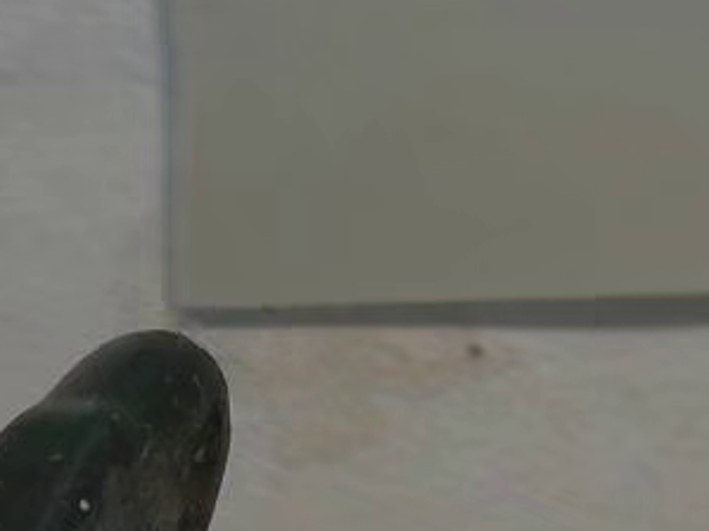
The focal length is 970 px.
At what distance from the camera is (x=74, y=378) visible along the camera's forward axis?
90mm

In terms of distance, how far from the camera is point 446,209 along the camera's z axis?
271 mm

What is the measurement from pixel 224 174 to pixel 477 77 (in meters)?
0.073

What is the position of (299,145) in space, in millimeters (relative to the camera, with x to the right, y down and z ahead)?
(-14, -32, 262)

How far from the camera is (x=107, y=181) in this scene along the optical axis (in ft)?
0.854

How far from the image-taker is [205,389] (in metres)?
0.095

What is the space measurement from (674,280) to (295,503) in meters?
0.133

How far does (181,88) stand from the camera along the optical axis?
25.6 centimetres

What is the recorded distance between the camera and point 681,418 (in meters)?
0.299

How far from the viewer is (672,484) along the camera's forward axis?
305 millimetres

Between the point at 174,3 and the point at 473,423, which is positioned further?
the point at 473,423

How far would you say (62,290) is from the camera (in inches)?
10.50

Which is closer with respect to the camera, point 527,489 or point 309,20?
point 309,20

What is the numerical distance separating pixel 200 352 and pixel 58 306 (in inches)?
7.06

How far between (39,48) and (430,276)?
11.8 cm

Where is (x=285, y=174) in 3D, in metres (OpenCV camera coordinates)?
(-0.018, -0.024, 0.264)

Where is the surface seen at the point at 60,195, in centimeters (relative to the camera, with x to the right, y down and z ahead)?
(-7.6, -1.8, 26.0)

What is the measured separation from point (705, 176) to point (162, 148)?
15.4 cm

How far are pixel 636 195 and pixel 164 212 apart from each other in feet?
0.436

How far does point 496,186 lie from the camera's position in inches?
10.65

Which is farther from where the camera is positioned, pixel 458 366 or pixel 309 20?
pixel 458 366
